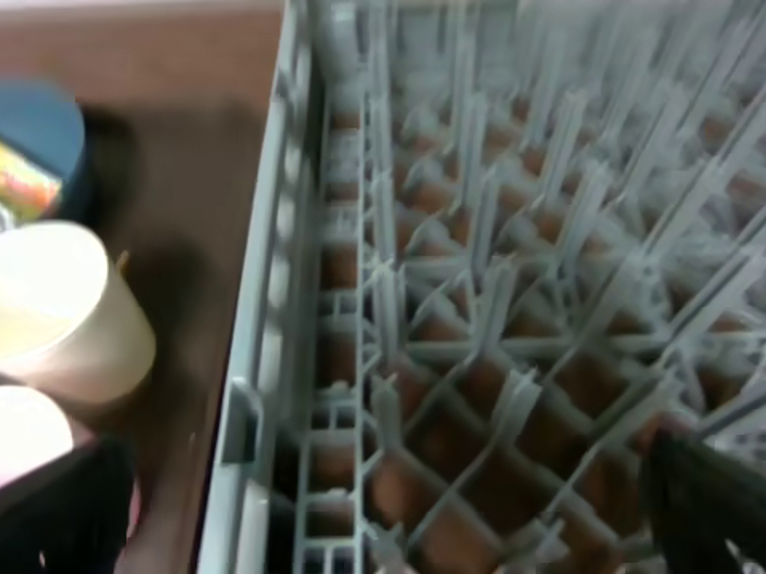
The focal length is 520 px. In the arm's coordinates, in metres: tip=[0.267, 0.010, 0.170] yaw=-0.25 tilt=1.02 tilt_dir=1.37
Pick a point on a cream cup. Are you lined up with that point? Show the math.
Cream cup: pixel (40, 312)
Going straight down, the gripper lands at: (405, 571)
Offset right in the picture ~ -0.164 m
Offset up in the picture ~ 0.096 m
Picture right, in the arm's axes = (cos(yaw), sin(yaw)) = (cos(-0.25), sin(-0.25)) = (0.969, -0.247)
Picture up, in the arm's axes = (-sin(yaw), cos(yaw)) = (0.247, 0.969)
Move = offset right * picture right + offset up * picture up = -0.164 * (0.969, -0.247) + 0.096 * (0.247, 0.969) = (-0.135, 0.134) m
Target = tip + move = (0.267, 0.010) + (-0.135, 0.134) = (0.132, 0.144) m
Length of the move = sqrt((-0.135)**2 + 0.134**2) = 0.190 m
Lined up (within 0.02 m)? 0.190 >= 0.02, so no
